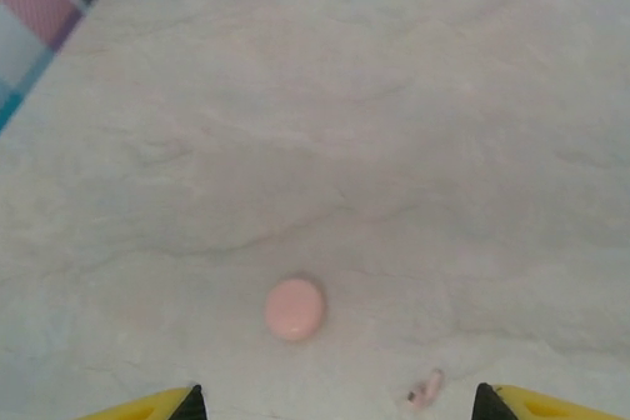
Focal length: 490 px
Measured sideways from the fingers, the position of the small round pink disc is 3 centimetres to the left.
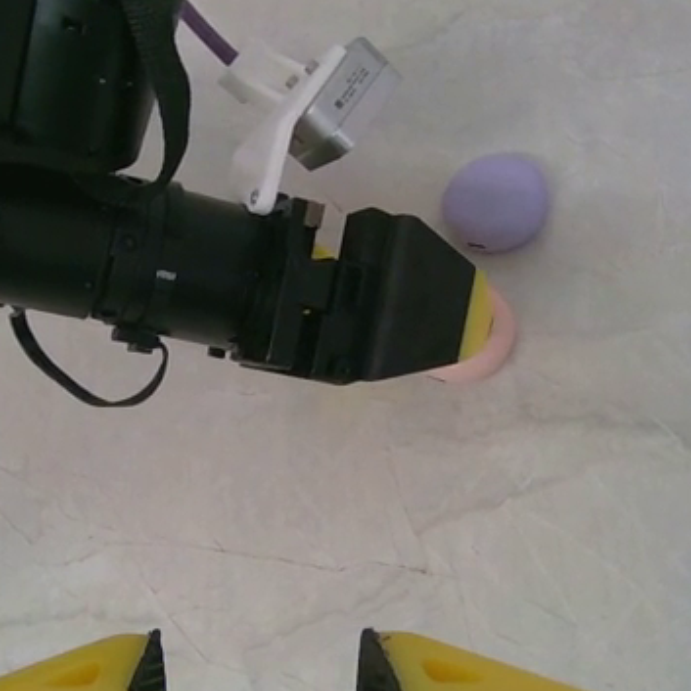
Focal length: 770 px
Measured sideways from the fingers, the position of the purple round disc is 12 centimetres to the right.
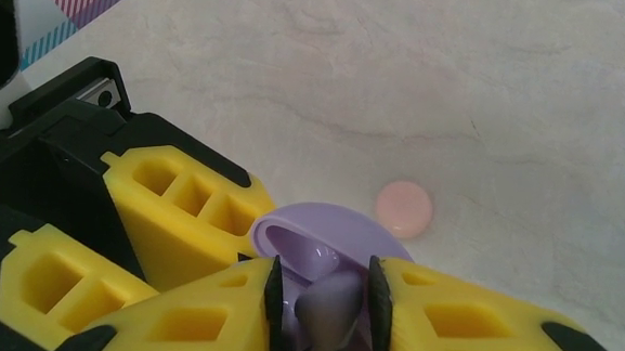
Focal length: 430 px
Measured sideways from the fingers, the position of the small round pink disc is 7 centimetres to the right.
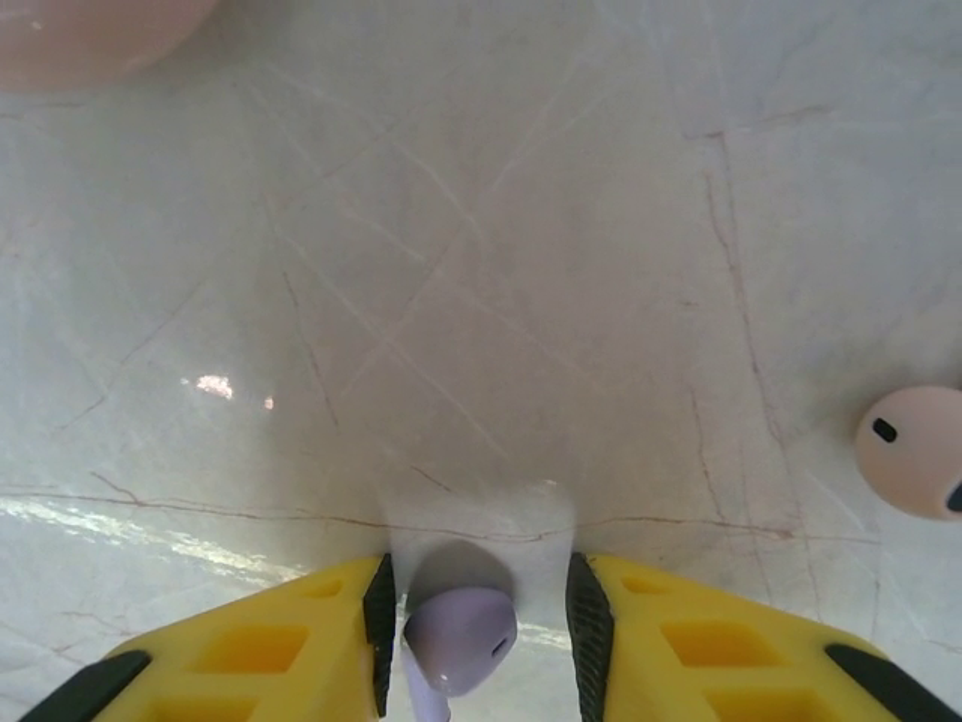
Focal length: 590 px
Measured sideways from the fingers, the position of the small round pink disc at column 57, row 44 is 5 centimetres to the left.
